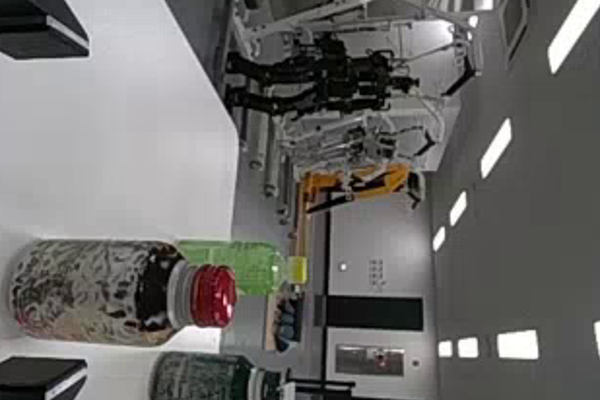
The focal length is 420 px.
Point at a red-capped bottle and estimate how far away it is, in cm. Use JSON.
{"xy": [119, 292], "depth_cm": 23.8}
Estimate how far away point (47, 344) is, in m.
0.292
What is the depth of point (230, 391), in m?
0.420
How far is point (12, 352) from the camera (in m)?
0.260
